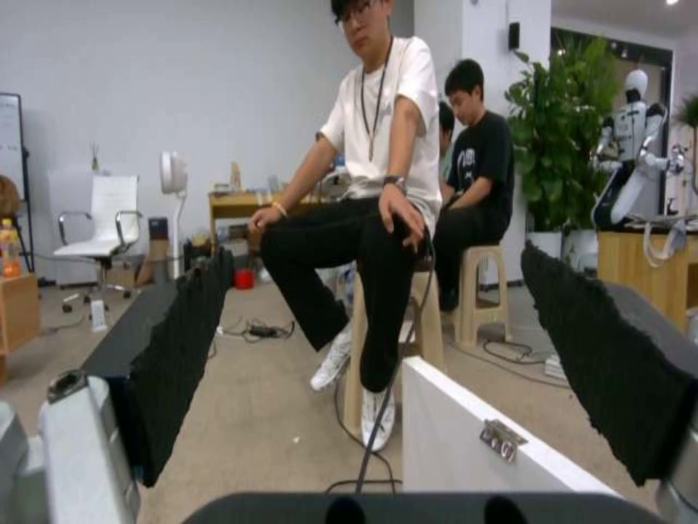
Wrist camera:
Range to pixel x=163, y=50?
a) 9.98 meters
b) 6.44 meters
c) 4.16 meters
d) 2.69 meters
c
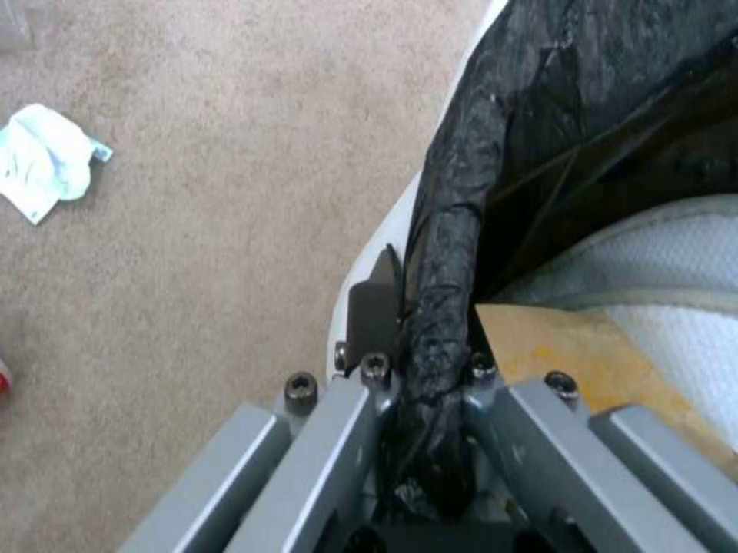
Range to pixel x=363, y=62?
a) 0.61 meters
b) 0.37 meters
a
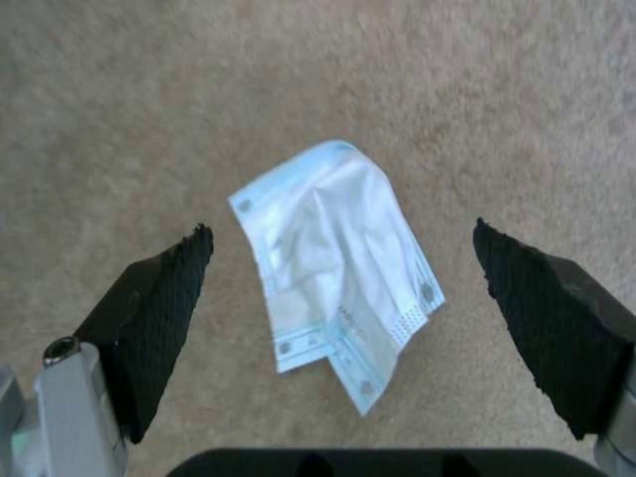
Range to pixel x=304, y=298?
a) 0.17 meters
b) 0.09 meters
a
